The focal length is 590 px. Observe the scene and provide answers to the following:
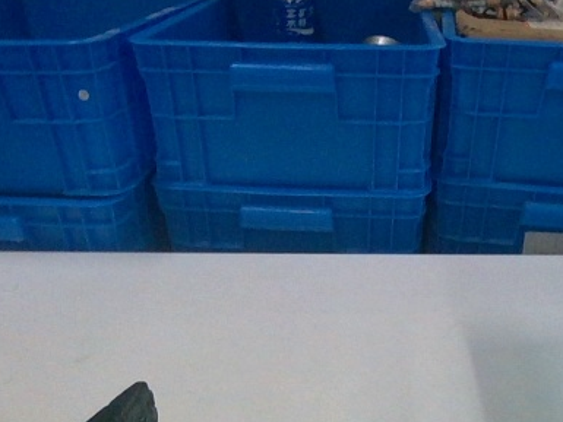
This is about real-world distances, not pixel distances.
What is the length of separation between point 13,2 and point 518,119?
74.5cm

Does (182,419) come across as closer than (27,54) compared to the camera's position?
Yes

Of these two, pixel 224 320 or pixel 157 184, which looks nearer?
pixel 224 320

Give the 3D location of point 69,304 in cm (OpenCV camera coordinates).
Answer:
(-19.7, 8.9, 57.5)

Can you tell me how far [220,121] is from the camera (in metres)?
0.640

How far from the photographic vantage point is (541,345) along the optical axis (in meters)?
0.471

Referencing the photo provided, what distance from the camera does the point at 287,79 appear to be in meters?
0.591

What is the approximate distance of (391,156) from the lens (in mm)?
630

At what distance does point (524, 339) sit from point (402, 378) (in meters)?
0.118

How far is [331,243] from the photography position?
680mm

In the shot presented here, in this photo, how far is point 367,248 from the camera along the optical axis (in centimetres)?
67.9

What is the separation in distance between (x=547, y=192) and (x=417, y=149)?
16.3 centimetres

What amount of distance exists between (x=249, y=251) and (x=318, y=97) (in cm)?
20.5

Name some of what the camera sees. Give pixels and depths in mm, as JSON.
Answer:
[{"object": "stacked ribbed blue crates", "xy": [287, 111], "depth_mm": 622}]

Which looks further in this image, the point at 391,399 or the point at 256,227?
the point at 256,227

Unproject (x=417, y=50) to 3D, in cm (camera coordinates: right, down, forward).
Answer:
(13.1, -15.5, 57.0)

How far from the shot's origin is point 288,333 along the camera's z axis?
51.3 centimetres

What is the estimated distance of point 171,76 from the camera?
24.63 inches
